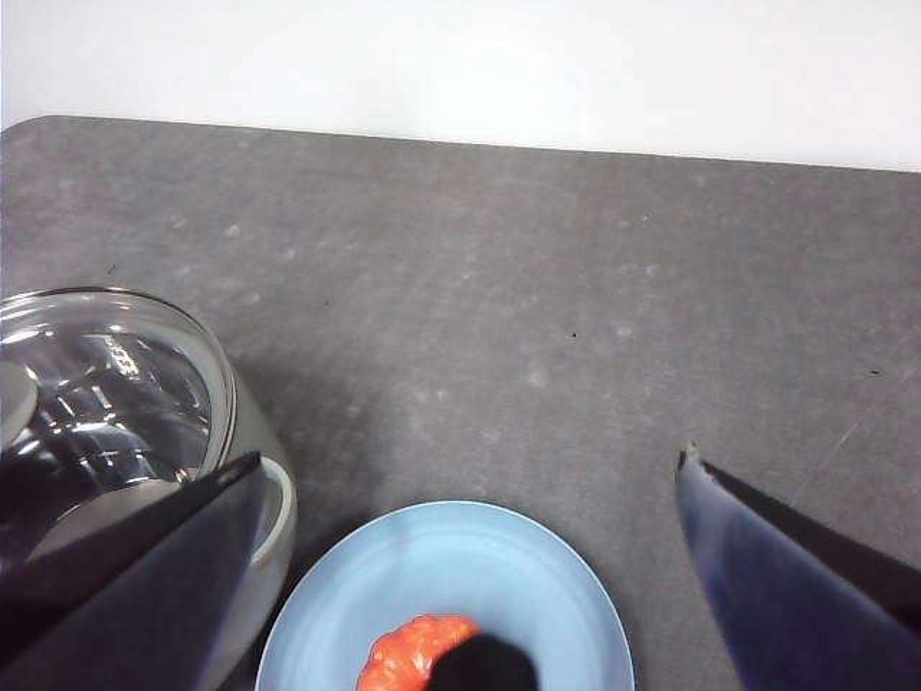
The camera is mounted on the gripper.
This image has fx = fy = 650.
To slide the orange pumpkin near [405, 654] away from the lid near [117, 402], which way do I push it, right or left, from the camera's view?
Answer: right
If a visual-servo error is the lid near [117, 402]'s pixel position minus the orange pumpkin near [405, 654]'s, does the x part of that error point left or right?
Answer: left
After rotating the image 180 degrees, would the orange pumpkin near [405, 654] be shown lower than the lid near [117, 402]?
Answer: no
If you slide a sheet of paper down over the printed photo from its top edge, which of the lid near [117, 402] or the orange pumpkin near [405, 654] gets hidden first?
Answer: the lid
